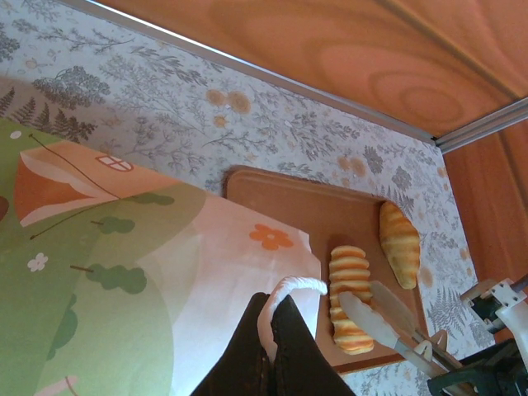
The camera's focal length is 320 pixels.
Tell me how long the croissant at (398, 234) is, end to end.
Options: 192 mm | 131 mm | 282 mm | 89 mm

131 mm

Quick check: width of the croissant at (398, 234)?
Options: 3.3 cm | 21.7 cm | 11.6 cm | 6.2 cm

6.2 cm

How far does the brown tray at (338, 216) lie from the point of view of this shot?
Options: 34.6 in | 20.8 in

20.8 in

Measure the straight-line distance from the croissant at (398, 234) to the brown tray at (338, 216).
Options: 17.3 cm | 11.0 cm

11.0 cm

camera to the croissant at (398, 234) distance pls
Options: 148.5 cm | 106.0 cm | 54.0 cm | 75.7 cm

54.0 cm

